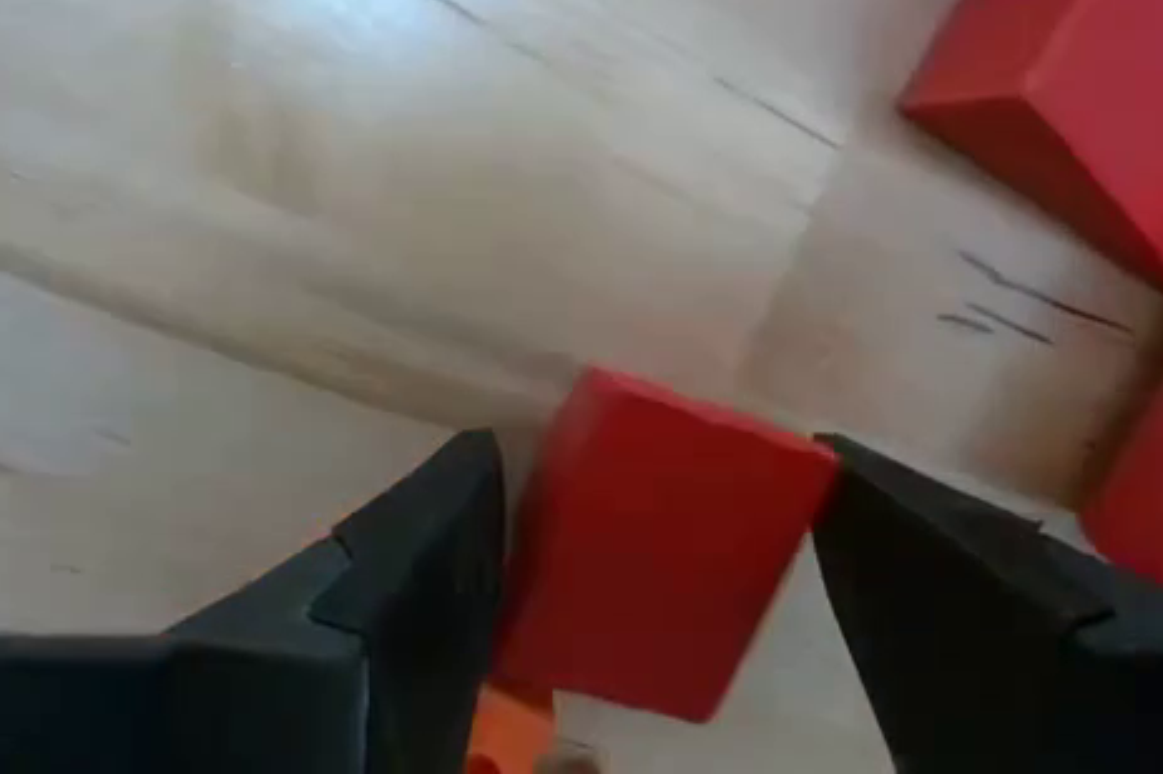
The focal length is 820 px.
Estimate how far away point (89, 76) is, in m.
0.093
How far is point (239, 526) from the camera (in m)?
0.107
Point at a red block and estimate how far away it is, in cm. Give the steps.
Pixel: (676, 493)
Endpoints: (604, 696), (709, 406)
Size in the image = sqrt((709 - 604)^2 + (696 - 406)^2) = 308 px
Actual size ≈ 3.6 cm
Distance = focal length * actual size / size in the image = 820 * 3.6 / 308 = 9.6 cm
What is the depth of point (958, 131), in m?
0.100
